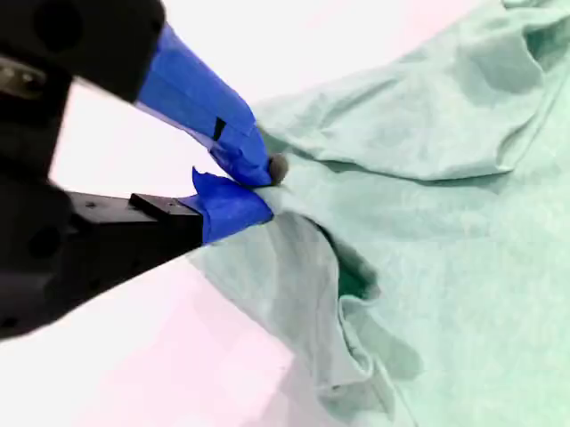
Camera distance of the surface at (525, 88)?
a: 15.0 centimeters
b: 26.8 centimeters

a: 15.0 centimeters

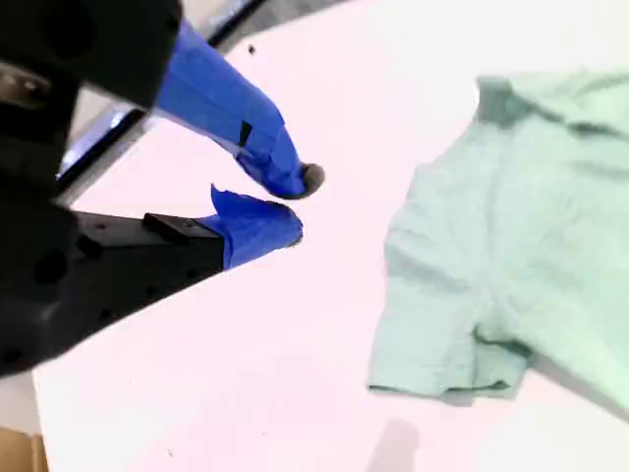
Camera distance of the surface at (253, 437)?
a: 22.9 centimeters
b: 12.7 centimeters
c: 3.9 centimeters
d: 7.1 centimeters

a: 22.9 centimeters

